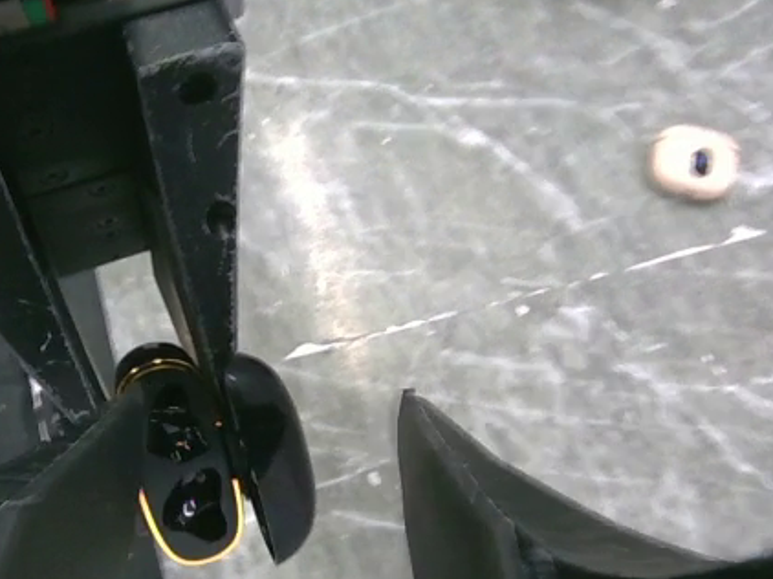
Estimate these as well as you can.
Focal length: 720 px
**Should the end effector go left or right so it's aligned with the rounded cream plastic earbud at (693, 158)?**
For the rounded cream plastic earbud at (693, 158), it's right.

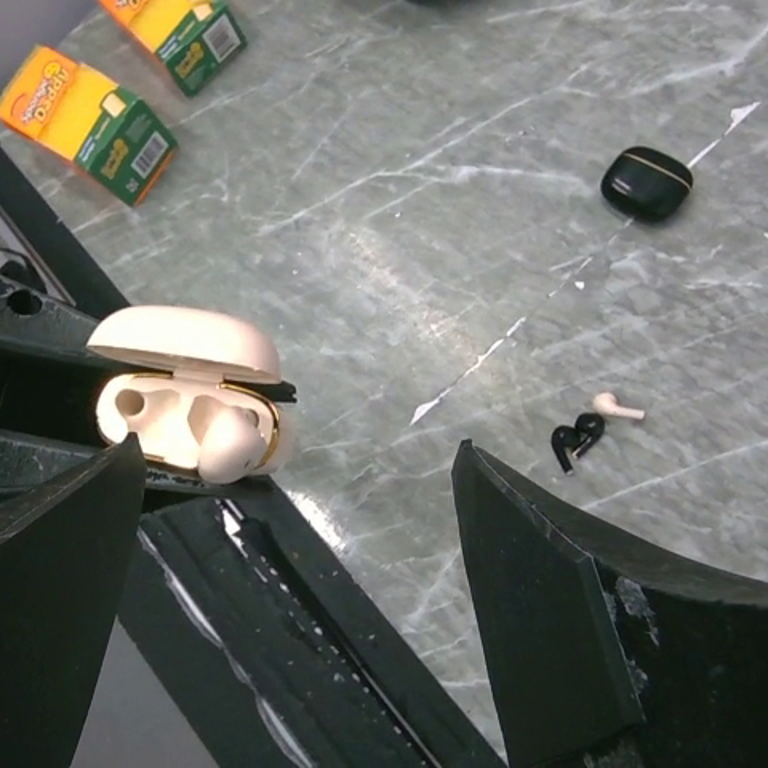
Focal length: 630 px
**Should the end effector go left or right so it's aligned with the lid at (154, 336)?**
For the lid at (154, 336), it's left.

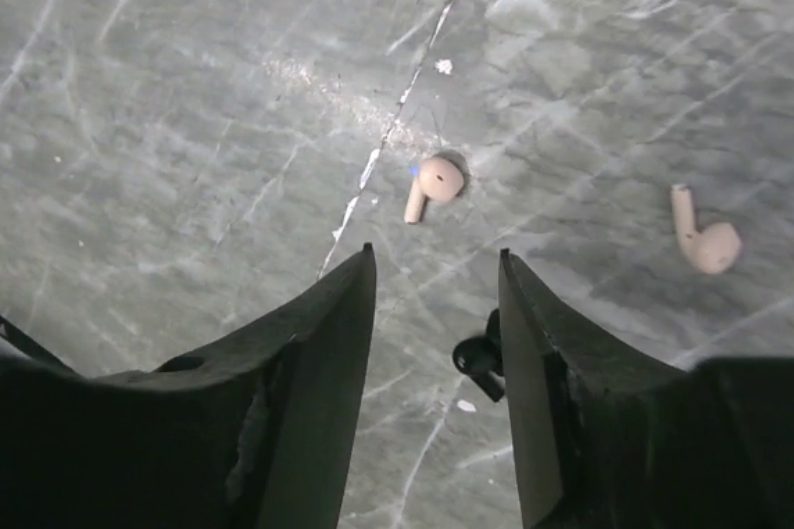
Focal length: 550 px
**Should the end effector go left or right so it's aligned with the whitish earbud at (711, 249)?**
For the whitish earbud at (711, 249), it's right.

